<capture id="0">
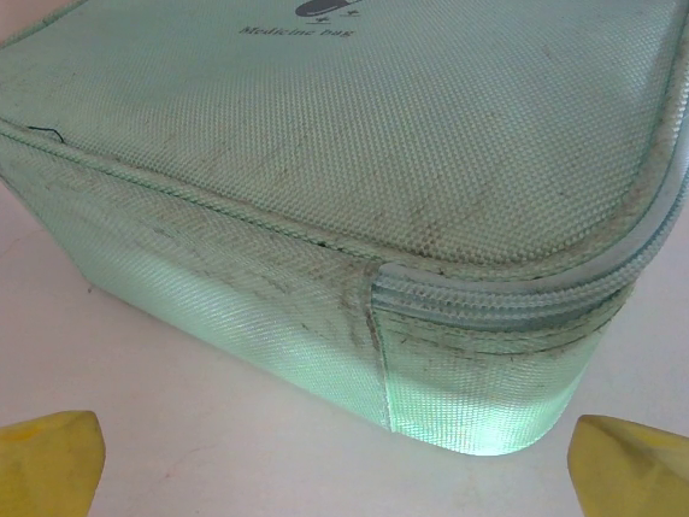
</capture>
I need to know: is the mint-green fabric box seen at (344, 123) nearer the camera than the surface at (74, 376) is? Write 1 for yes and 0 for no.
1

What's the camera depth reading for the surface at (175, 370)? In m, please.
0.189

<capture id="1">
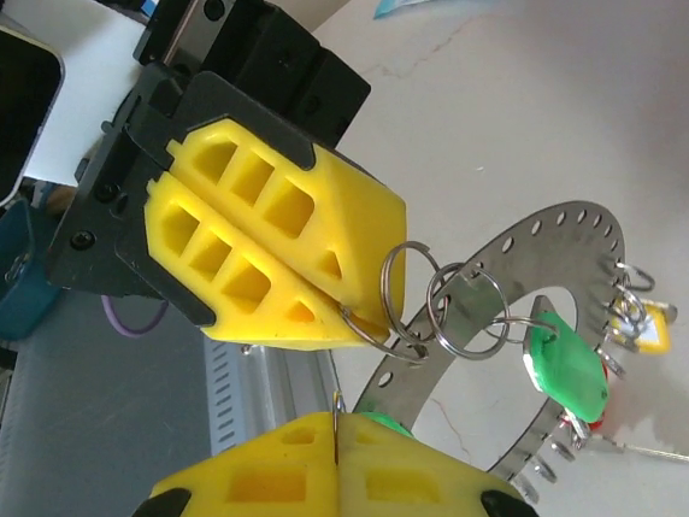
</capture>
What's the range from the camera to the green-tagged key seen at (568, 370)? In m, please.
0.144

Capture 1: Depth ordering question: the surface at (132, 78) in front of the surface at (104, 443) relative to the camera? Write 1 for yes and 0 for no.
1

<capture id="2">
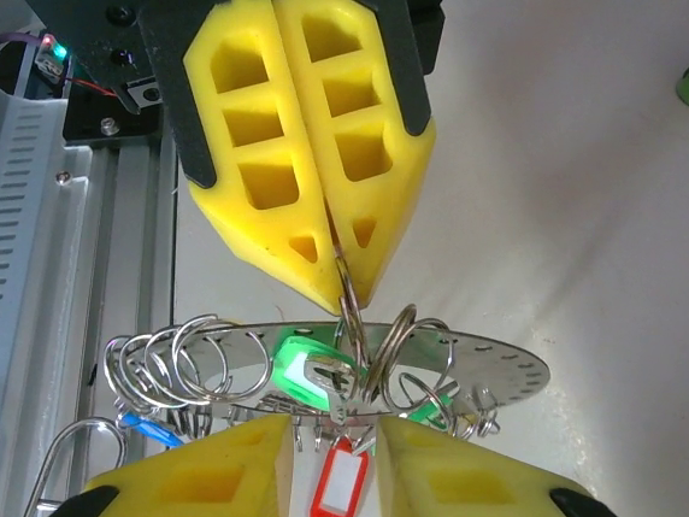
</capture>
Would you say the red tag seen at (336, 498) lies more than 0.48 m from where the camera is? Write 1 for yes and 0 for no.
0

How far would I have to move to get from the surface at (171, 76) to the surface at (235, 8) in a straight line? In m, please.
0.018

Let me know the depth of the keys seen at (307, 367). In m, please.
0.109

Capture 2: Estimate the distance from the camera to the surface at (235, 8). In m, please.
0.093

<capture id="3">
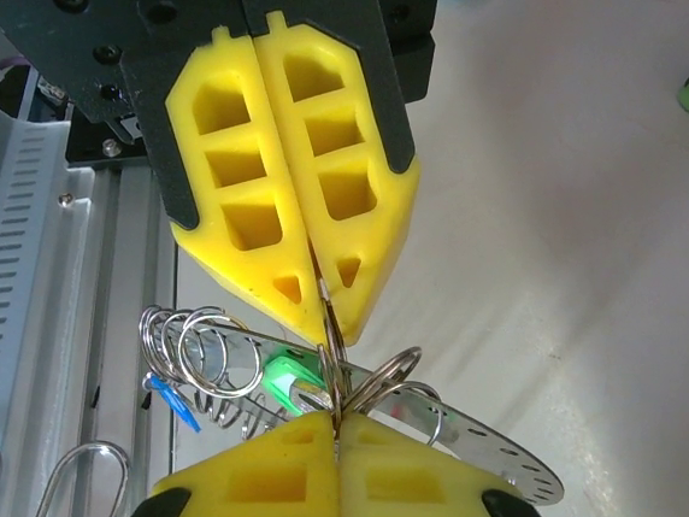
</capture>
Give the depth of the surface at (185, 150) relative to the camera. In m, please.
0.092

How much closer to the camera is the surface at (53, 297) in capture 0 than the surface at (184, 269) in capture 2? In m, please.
0.078

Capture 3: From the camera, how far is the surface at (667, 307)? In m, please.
0.309

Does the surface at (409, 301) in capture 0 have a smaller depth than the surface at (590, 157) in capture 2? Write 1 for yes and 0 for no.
1

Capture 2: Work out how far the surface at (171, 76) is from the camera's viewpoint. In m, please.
0.092

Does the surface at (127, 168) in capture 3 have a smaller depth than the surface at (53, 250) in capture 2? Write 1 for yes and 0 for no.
0

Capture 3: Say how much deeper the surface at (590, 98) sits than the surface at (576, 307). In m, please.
0.102

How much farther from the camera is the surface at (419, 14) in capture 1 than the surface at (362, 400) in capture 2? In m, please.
0.390

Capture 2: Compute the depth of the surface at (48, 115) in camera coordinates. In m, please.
0.358

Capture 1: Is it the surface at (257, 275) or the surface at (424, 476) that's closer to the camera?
surface at (424, 476)

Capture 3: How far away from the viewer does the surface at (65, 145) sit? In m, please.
0.358

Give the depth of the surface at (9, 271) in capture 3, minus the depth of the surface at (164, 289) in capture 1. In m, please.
0.189

